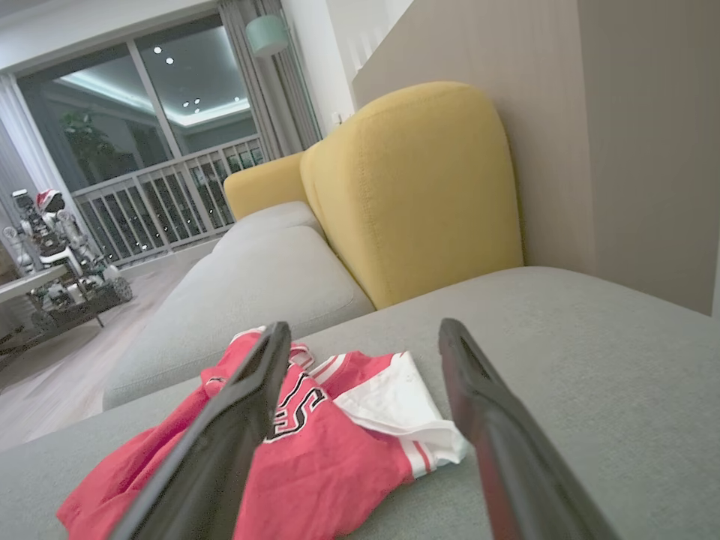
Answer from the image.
What is the distance between the camera and the spot at [49, 136]?
3.65 meters
Pick the nearer of the spot at [366, 79] and the spot at [17, 484].
the spot at [17, 484]
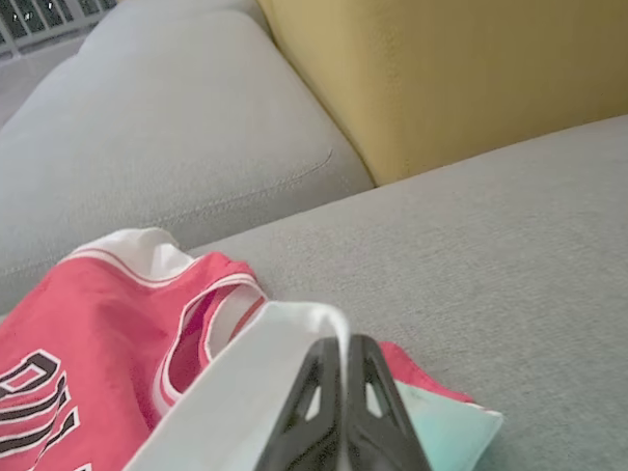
What is the distance between the camera and the spot at [382, 161]?
0.58 meters
Pick the nearer of the spot at [601, 462] and the spot at [574, 300].
the spot at [601, 462]
